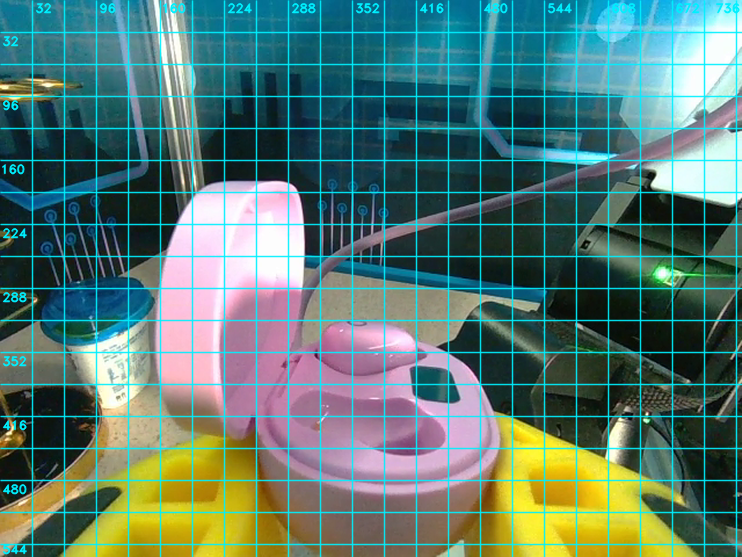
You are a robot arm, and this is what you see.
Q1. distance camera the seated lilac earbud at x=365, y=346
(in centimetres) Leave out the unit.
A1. 8.7

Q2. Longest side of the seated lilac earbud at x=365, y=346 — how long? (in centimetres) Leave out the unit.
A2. 2.0

